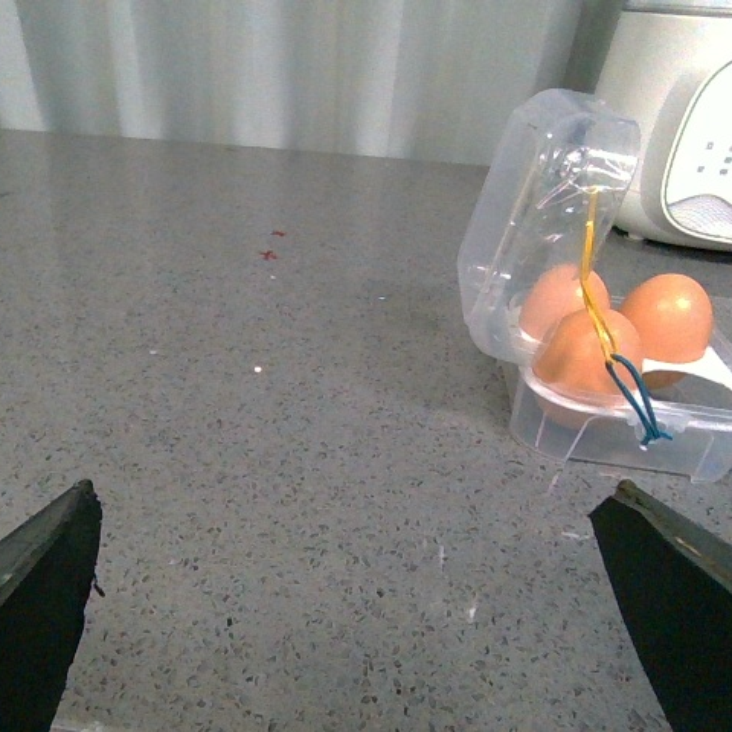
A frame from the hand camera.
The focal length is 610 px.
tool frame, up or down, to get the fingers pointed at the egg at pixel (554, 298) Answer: down
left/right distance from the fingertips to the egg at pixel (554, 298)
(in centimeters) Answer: 10.7 to the right
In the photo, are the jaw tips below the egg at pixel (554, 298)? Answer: yes
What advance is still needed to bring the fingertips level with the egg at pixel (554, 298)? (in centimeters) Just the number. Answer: 17.3
